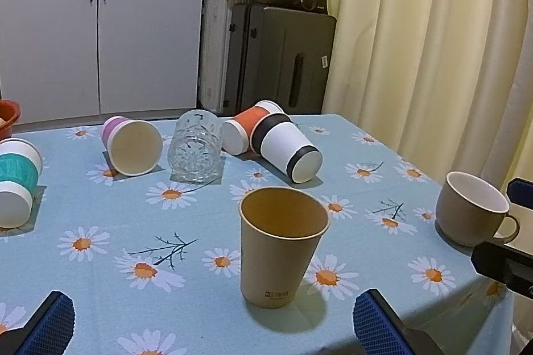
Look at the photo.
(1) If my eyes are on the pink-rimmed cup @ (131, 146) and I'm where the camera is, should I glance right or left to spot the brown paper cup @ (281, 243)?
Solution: right
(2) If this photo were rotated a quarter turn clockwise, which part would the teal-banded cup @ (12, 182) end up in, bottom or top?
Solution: top
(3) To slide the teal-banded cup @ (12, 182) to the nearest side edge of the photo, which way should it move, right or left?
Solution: left
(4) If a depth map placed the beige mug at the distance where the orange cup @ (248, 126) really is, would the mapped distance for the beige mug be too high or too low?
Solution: too high
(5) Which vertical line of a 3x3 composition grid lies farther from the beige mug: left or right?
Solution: left
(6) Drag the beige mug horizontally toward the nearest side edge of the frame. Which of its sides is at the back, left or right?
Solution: left
